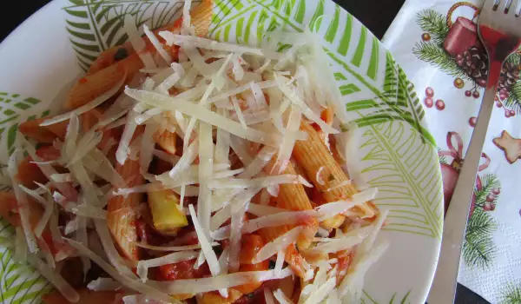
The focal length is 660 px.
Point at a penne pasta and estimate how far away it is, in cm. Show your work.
Location: (126, 210)
Endpoints: (123, 254), (128, 159)
Apparent span = sqrt((128 - 123)^2 + (254 - 159)^2) = 95 px
Actual span: about 4.3 cm
Depth = focal length * actual span / apparent span = 660 * 4.3 / 95 = 29.9 cm
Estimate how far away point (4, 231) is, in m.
0.312
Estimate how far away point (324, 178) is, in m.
0.316
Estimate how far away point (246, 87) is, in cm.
31.9
